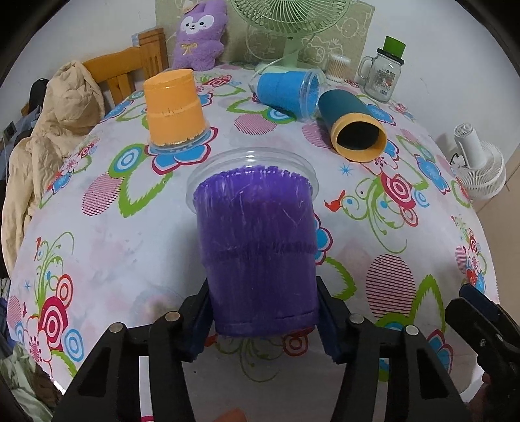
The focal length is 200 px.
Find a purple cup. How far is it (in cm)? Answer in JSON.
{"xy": [257, 247], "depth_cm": 8.0}
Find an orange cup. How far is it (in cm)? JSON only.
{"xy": [174, 107], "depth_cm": 15.4}
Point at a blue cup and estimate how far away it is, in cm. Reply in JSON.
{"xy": [286, 93], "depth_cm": 21.0}
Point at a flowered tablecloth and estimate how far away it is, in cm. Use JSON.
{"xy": [130, 227], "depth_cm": 14.2}
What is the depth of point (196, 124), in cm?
18.4
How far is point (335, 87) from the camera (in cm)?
35.3
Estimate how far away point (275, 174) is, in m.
0.086
